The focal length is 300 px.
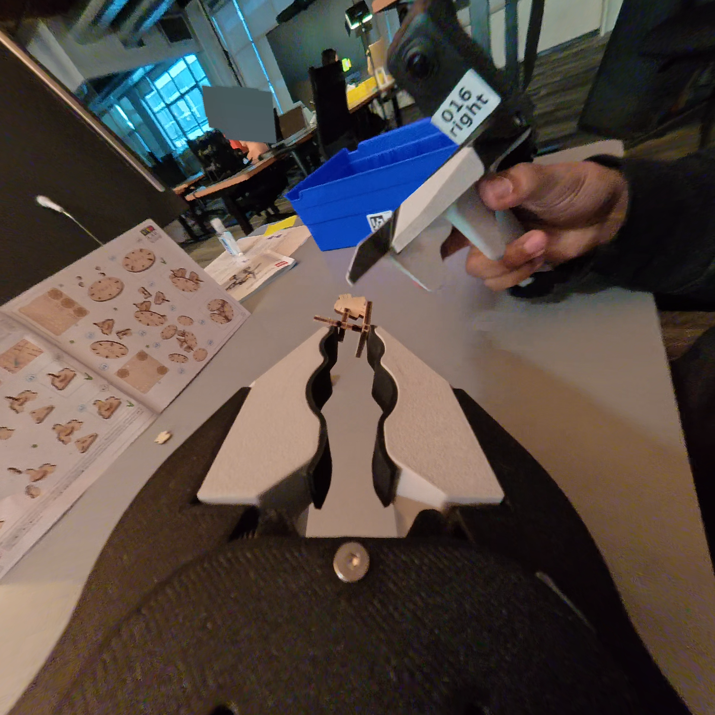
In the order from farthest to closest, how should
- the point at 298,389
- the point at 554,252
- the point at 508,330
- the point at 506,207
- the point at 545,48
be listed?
the point at 545,48
the point at 508,330
the point at 554,252
the point at 506,207
the point at 298,389

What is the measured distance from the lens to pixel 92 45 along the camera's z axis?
4.76 meters

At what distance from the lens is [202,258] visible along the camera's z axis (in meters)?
3.41

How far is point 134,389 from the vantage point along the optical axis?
1.112 feet

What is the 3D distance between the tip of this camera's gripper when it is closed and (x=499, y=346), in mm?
147

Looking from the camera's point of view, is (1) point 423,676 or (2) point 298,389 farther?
(2) point 298,389

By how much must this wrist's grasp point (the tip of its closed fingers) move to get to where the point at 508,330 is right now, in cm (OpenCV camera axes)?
(12.7, -0.8, 9.9)

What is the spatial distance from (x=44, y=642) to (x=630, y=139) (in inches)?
113.21

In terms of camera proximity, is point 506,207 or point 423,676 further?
point 506,207

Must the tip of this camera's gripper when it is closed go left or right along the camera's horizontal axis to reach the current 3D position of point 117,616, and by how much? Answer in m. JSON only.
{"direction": "left", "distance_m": 0.038}

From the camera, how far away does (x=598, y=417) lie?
18.0cm

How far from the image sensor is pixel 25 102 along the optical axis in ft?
1.11

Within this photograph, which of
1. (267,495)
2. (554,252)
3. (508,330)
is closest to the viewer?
(267,495)

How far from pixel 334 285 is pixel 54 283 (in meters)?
0.30

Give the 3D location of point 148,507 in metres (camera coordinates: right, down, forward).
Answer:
(-0.043, 0.031, 0.062)

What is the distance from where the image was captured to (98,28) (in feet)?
15.62

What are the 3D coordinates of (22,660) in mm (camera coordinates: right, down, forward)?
(-224, 203, 201)

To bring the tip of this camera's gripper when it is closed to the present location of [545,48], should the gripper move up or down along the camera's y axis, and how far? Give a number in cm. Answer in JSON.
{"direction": "up", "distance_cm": 477.4}

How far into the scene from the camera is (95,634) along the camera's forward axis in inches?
1.78

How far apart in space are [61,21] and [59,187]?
7.23m

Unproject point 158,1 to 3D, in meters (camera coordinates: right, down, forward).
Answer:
(-3.152, -5.640, 4.750)

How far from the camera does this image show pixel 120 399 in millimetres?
328

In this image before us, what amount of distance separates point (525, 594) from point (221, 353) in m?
0.41

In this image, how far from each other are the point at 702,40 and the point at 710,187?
6.863 ft

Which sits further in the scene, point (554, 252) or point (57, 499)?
point (57, 499)

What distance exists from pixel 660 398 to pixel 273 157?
254.7cm

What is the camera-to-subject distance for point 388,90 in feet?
10.97
